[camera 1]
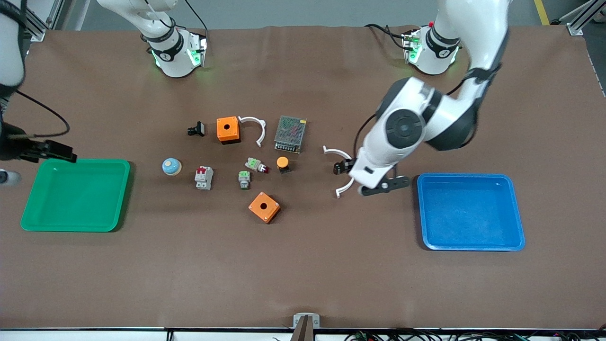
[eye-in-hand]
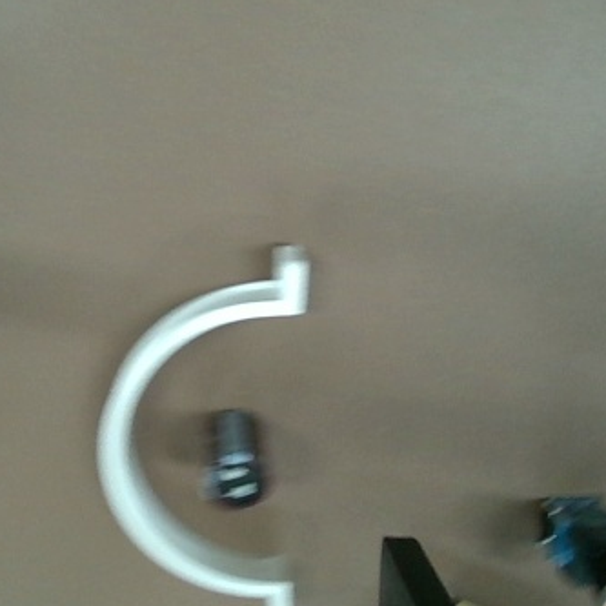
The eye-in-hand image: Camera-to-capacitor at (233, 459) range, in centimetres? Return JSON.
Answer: {"estimate_cm": 31.3}
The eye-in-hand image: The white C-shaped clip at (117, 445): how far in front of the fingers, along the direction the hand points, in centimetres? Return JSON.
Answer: {"estimate_cm": 16.9}
